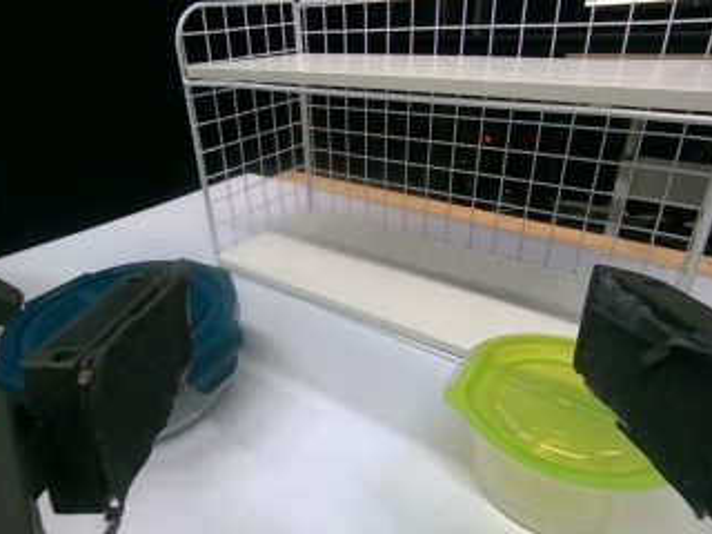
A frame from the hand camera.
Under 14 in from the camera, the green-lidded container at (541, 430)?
Yes

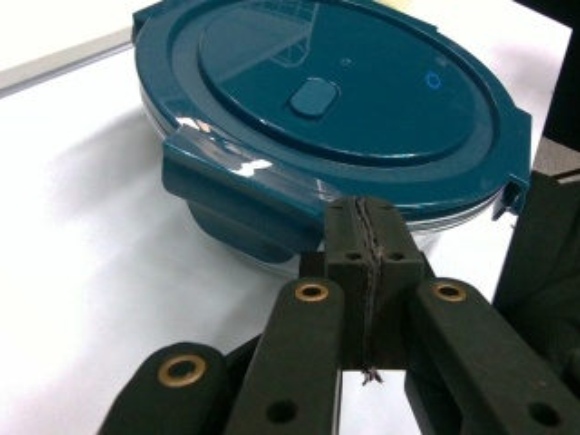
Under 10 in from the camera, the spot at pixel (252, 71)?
Yes

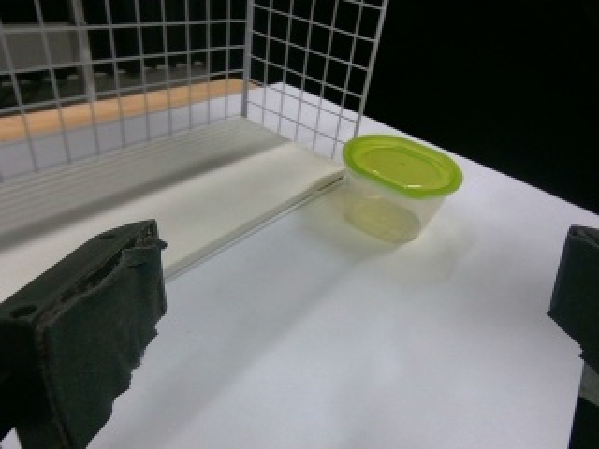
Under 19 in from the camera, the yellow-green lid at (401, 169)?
Yes

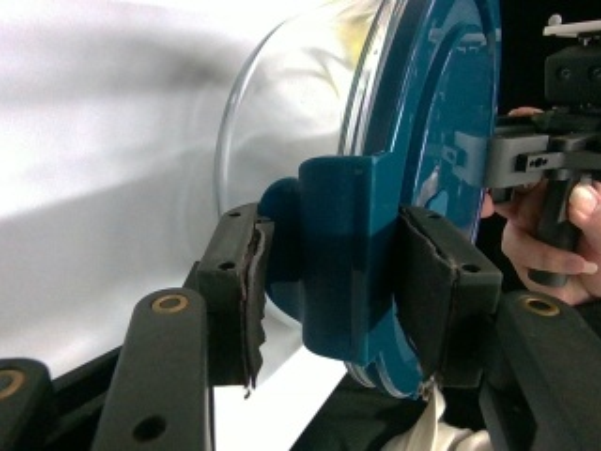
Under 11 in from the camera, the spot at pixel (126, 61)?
Yes

